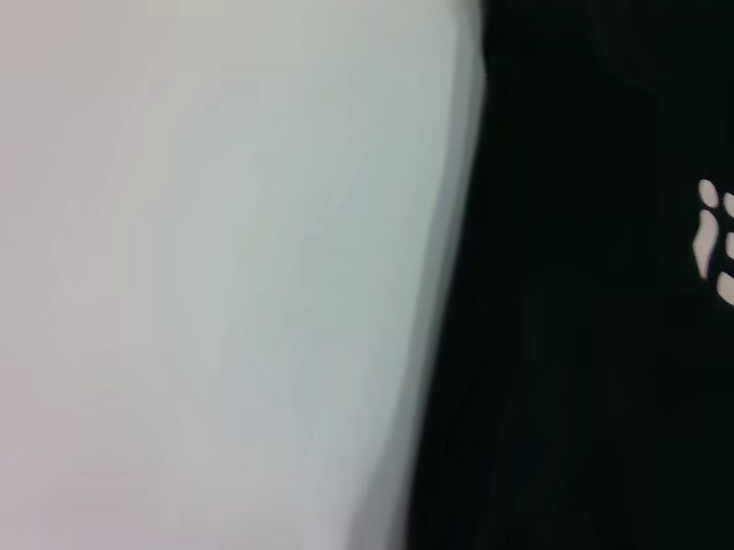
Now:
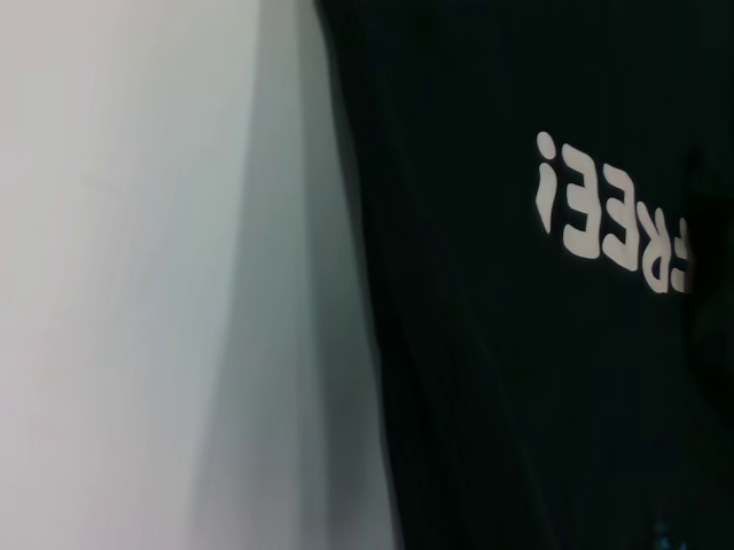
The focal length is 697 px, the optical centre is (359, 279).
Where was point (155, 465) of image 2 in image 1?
[339, 474]
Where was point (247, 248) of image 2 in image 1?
[425, 294]
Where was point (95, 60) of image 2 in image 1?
[321, 132]
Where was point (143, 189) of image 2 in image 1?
[348, 241]
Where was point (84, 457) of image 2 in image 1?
[287, 460]
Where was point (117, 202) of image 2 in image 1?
[327, 251]
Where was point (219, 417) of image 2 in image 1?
[392, 440]
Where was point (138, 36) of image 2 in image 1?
[354, 111]
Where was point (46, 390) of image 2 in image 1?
[264, 402]
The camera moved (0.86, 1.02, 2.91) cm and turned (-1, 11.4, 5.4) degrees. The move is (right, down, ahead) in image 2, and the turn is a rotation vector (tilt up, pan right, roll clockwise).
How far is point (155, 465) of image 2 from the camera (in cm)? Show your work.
Same point in image 1: (339, 474)
Lens distortion: small
With the camera's turn undone = (339, 474) rotated by (1, -11.4, -5.4) degrees = (217, 473)
Shift in x = 217 - 155 = 62 px
Pixels from centre = 217 - 359 = -142 px
Depth = (focal length * move right - pixels from centre * move ahead) / shift = (697 * 0.86 - (-142) * 2.91) / 62 = (599.42 - (-413.22)) / 62 = 1012.64 / 62 = 16.3 cm
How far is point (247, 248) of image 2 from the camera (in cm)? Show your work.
Same point in image 1: (425, 294)
Lens distortion: small
With the camera's turn undone = (425, 294) rotated by (1, -11.4, -5.4) degrees = (287, 282)
Shift in x = 287 - 247 = 40 px
Pixels from centre = 287 - 359 = -72 px
Depth = (focal length * move right - pixels from centre * move ahead) / shift = (697 * 0.86 - (-72) * 2.91) / 40 = (599.42 - (-209.52)) / 40 = 808.94 / 40 = 20.2 cm
